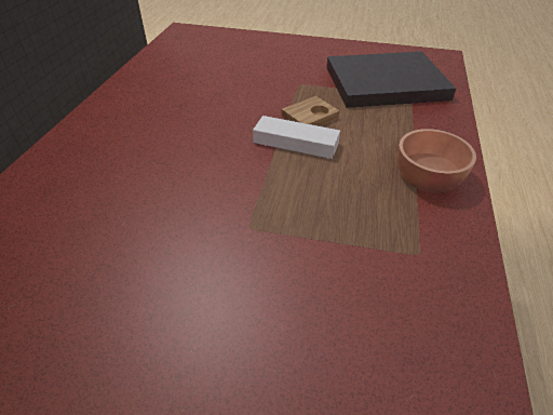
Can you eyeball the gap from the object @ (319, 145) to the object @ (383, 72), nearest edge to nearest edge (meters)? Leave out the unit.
0.114
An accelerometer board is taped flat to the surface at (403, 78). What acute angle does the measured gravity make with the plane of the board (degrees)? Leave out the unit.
90
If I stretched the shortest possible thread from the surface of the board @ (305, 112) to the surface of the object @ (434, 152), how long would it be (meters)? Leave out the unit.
0.145
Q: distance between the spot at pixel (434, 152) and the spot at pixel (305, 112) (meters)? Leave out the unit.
0.225
